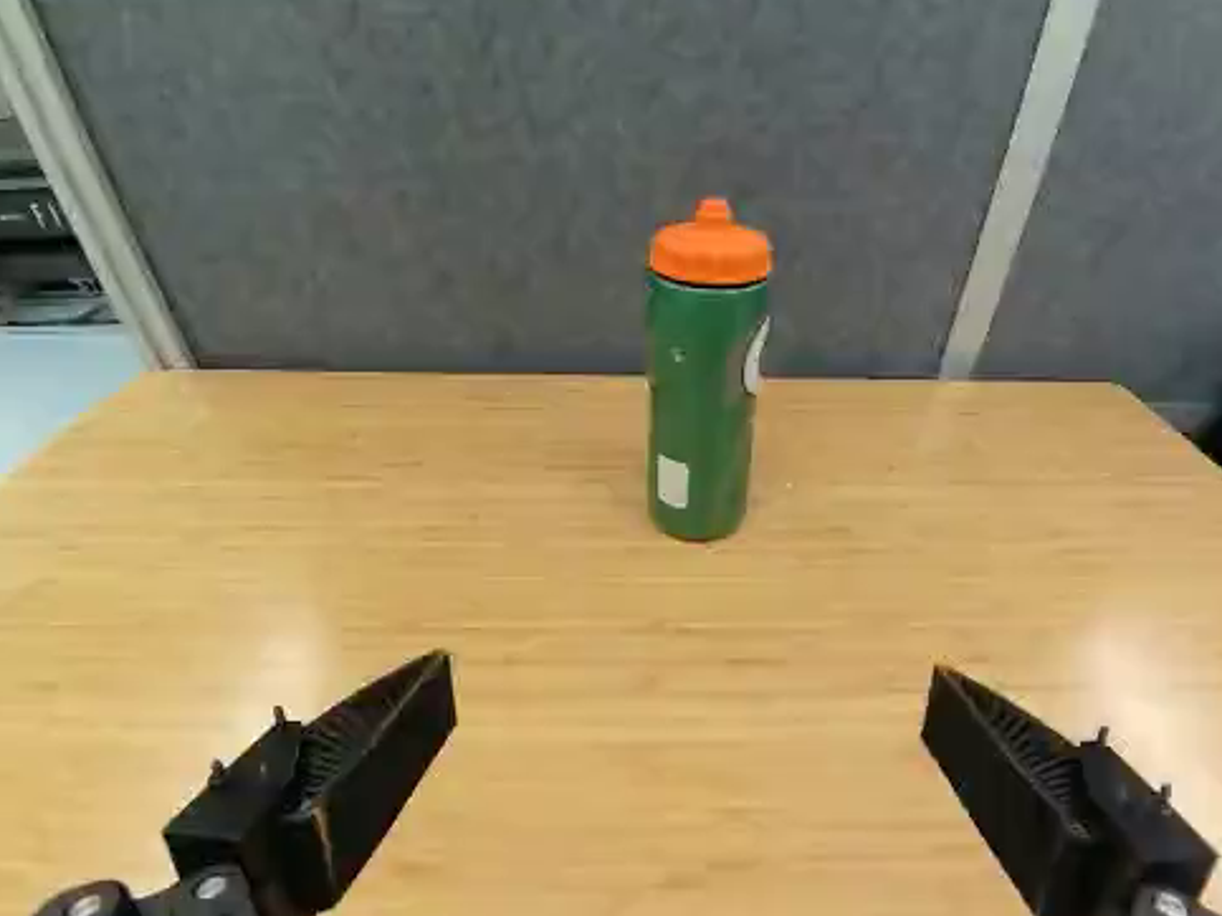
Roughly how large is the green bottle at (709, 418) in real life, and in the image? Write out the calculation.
Physical size ≈ 21.3 cm
Edges: (709, 198), (709, 540)
Size in pixels = 540 - 198 = 342 px
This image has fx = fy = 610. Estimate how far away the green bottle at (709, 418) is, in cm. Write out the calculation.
Depth = focal length × physical size / size in pixels = 610 × 21.3 / 342 = 38.0 cm
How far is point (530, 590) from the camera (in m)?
0.401
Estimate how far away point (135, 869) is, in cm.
26.1
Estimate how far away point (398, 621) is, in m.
0.377
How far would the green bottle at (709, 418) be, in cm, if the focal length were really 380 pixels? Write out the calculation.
Depth = focal length × physical size / size in pixels = 380 × 21.3 / 342 = 23.7 cm
